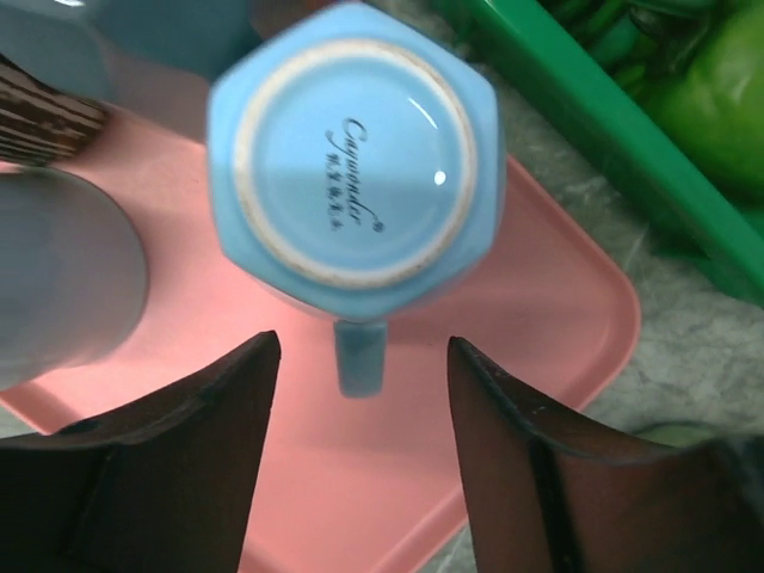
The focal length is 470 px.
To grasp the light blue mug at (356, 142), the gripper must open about 2 inches.
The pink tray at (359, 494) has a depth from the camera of 9 inches.
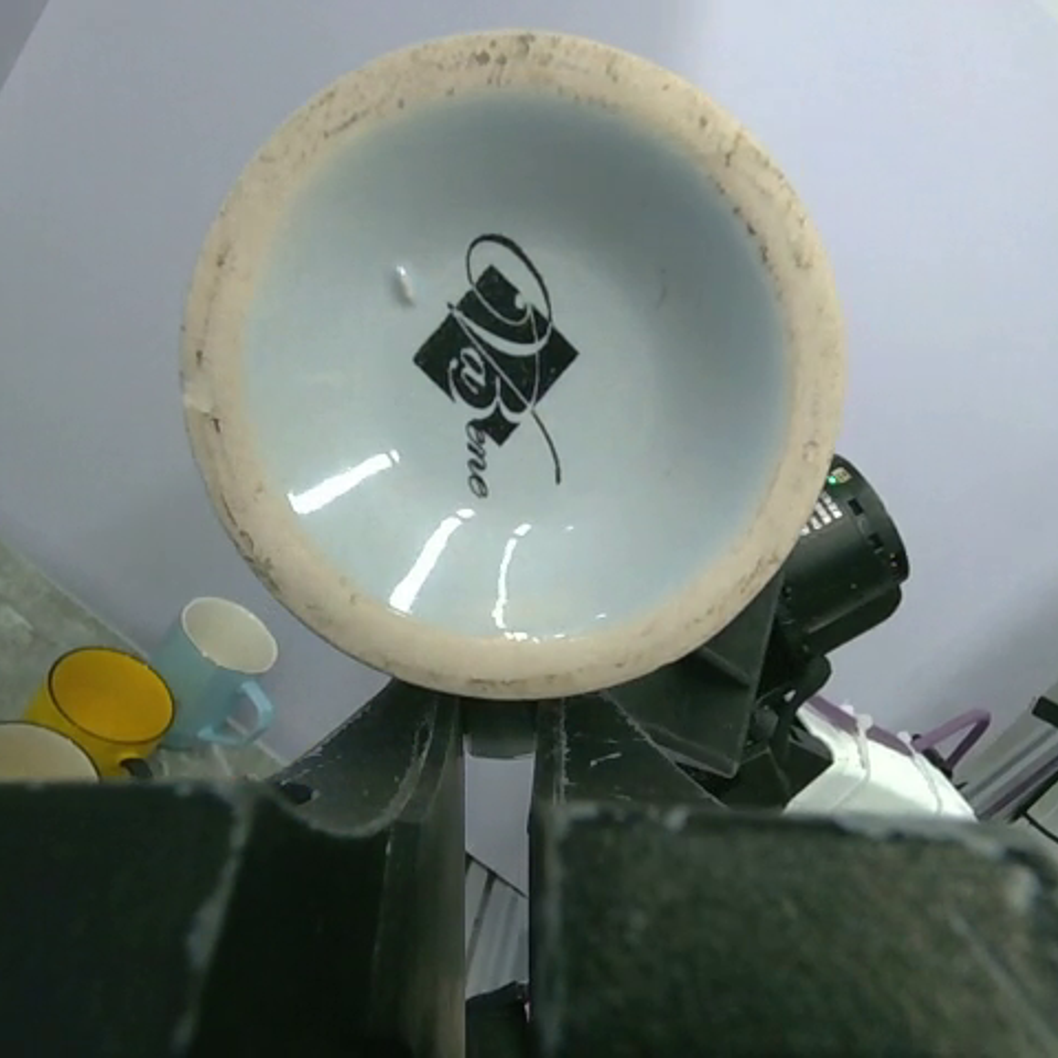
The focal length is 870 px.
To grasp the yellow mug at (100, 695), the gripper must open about 3 inches.
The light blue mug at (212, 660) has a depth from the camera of 26 inches.
